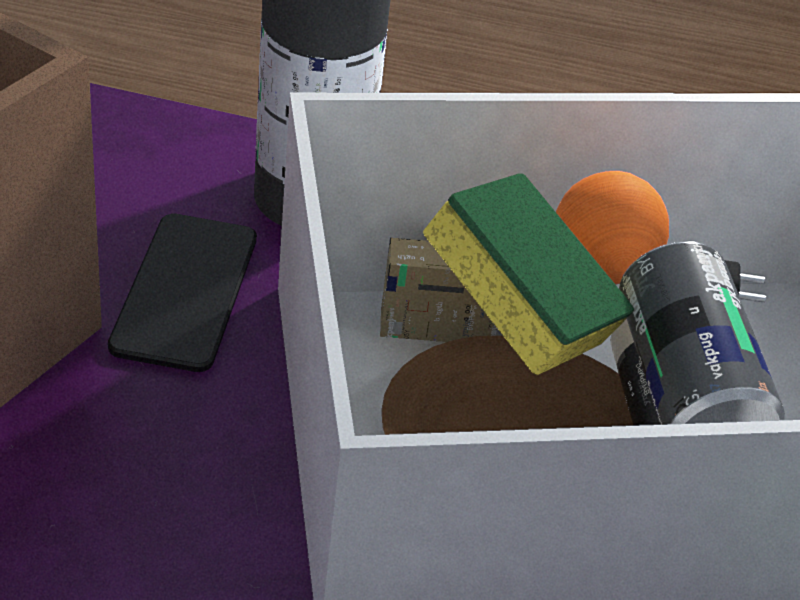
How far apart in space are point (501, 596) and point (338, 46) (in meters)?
0.388

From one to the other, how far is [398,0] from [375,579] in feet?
6.283

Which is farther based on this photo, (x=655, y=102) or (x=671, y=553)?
(x=655, y=102)

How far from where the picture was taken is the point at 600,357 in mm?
1043

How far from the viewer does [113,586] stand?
0.866 meters

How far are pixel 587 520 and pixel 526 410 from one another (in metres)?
0.181

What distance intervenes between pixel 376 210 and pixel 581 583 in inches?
12.02

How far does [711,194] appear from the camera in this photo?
1.049m

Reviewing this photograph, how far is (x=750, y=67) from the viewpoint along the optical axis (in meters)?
2.562

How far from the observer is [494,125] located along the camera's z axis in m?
0.981

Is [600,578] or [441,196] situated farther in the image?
[441,196]

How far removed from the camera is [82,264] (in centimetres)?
96.4

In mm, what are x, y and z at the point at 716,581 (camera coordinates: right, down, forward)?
(182, 162, 860)

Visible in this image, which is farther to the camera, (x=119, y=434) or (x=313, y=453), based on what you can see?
(x=119, y=434)

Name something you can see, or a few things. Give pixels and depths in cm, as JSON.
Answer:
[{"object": "can", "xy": [696, 339], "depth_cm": 82.3}, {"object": "phone", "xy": [183, 293], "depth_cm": 104.0}]

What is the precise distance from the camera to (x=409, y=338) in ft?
3.397

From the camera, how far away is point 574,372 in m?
1.003

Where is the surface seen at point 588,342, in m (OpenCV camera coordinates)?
(0.108, 0.024, 0.857)
